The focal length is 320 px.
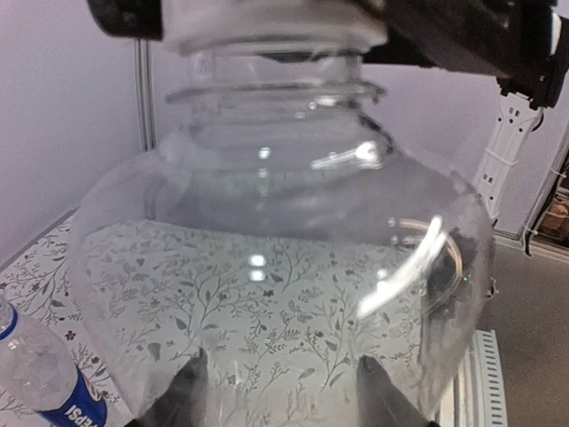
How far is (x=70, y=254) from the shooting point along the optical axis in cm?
48.2

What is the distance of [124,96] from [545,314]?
105.2 centimetres

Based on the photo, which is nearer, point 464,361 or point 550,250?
point 464,361

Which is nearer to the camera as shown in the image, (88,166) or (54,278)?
(54,278)

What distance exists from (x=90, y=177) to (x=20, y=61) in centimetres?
32.2

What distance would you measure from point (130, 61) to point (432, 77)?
0.700 m

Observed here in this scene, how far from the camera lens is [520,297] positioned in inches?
19.22

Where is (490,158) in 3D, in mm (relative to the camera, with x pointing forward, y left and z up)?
(389, -297, 78)

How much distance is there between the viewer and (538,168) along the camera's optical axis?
0.555 metres

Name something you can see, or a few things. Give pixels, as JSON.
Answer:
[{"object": "clear bottle", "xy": [275, 270]}]

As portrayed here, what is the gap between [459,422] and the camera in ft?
0.986

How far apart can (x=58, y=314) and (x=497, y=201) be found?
67.7 centimetres

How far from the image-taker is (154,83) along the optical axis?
737 mm

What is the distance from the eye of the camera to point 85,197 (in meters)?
0.639

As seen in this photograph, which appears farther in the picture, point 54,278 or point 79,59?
point 79,59

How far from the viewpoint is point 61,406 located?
0.166m

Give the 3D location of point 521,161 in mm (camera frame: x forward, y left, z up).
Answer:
(565, -527, 113)

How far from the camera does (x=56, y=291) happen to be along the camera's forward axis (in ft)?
1.345
